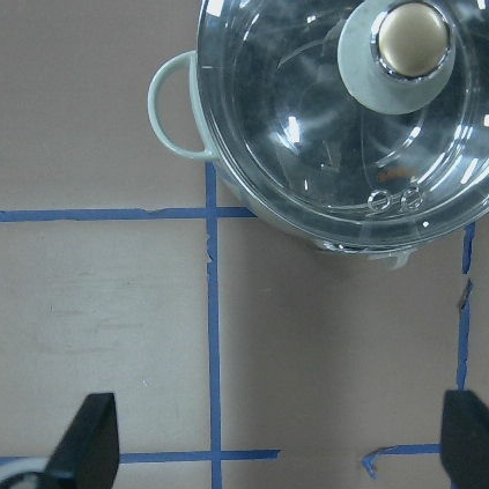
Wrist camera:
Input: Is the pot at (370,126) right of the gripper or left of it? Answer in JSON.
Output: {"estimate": "right"}
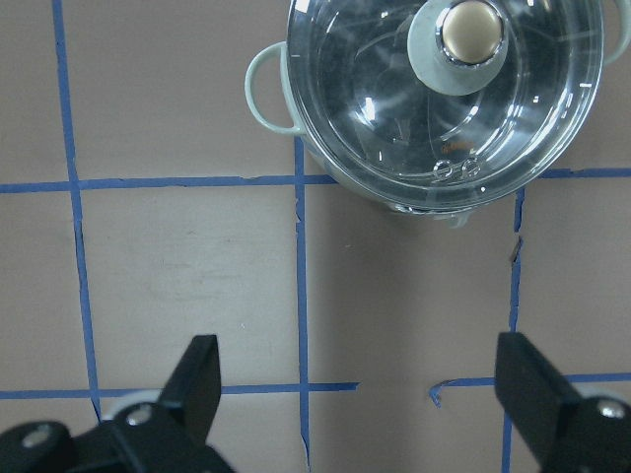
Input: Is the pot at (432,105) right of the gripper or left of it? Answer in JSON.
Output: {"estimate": "right"}
